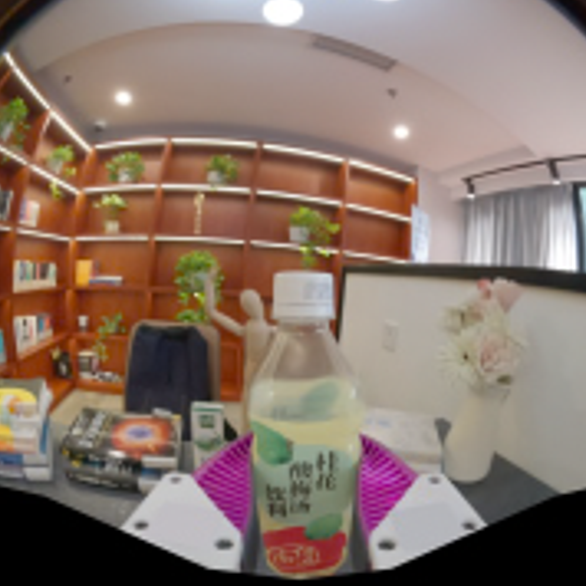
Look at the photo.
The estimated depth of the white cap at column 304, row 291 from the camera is 0.11 meters.
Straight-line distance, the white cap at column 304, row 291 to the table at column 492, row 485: 0.57 meters.
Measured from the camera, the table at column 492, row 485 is 0.35 meters away.
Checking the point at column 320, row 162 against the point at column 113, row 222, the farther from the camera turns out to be the point at column 320, row 162.
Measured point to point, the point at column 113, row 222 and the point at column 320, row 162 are 1.96 meters apart.
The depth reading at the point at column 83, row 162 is 1.90 meters.
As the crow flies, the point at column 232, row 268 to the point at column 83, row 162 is 1.84 meters.
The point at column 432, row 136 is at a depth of 1.98 meters.
